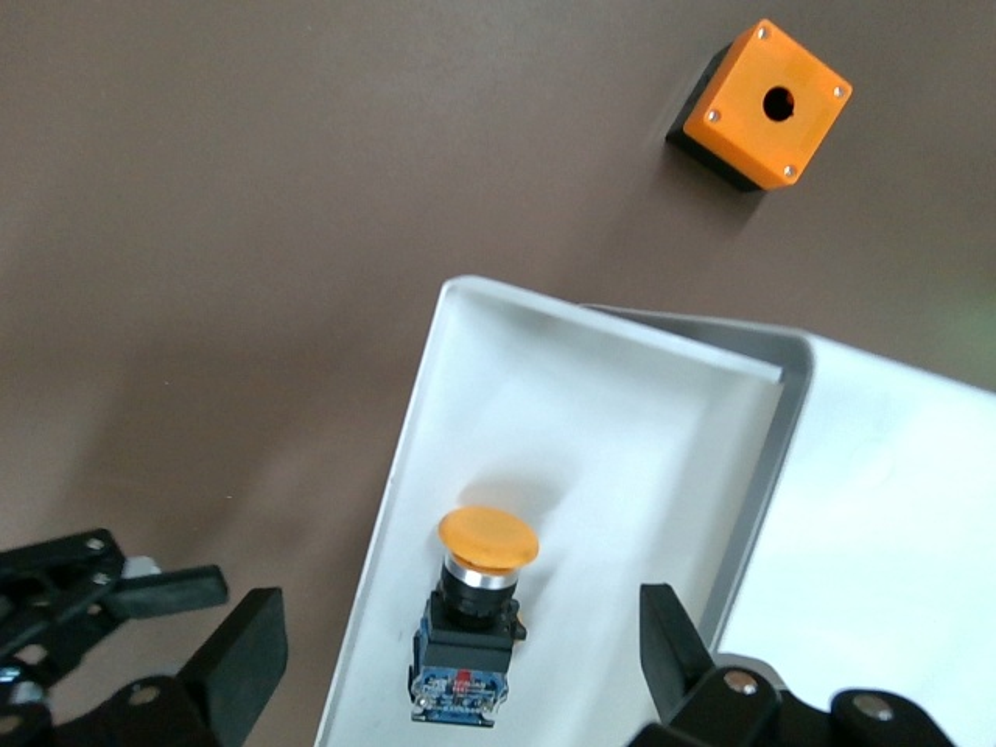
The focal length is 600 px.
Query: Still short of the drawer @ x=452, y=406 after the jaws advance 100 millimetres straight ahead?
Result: nope
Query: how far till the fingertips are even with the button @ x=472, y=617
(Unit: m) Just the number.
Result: 0.049
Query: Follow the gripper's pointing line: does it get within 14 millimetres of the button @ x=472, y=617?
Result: nope
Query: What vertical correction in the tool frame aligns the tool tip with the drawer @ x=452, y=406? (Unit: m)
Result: up: 0.041
